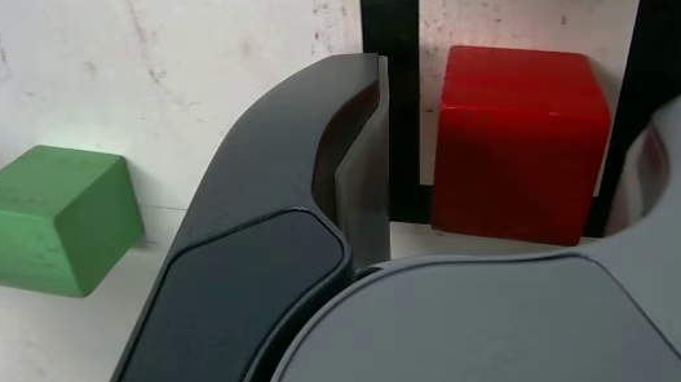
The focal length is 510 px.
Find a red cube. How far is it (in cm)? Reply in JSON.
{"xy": [518, 142], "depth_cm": 12.0}
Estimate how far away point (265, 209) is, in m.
0.077
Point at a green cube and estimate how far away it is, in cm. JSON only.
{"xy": [48, 216], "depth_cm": 16.8}
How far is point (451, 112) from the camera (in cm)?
12.1
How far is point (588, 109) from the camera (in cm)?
11.7
